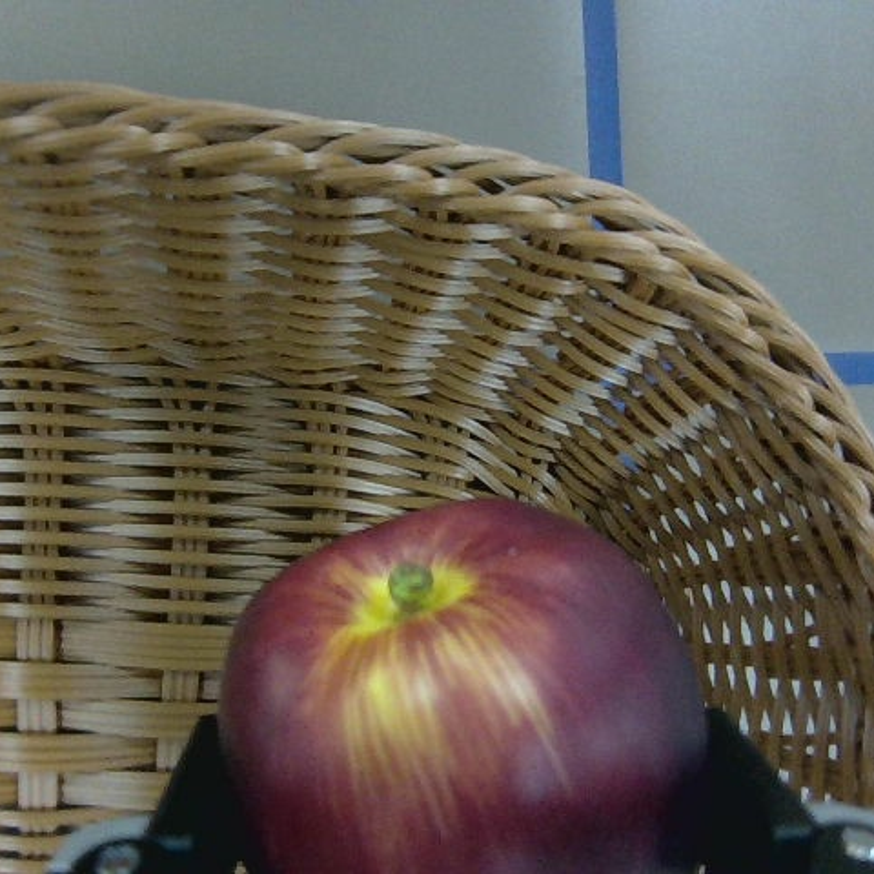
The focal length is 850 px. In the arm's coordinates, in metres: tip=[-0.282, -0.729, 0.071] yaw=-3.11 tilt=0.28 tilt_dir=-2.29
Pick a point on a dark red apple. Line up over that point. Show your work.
Dark red apple: pixel (465, 720)
Going straight down, the gripper lands at: (457, 744)
Gap right in the picture: about -0.010 m
Gap up in the picture: about 0.014 m
Picture right, in the arm's axes = (cos(yaw), sin(yaw)) = (cos(-3.11), sin(-3.11)) = (-1.000, -0.032)
Picture up, in the arm's axes = (-sin(yaw), cos(yaw)) = (0.032, -1.000)
Move = gap right * picture right + gap up * picture up = -0.010 * (-1.000, -0.032) + 0.014 * (0.032, -1.000) = (0.010, -0.014) m
Goal = tip + move = (-0.282, -0.729) + (0.010, -0.014) = (-0.272, -0.743) m
Distance to move = sqrt(0.010^2 + (-0.014)^2) = 0.017 m
Lined up to begin with (within 0.02 m)? 0.017 < 0.02, so yes
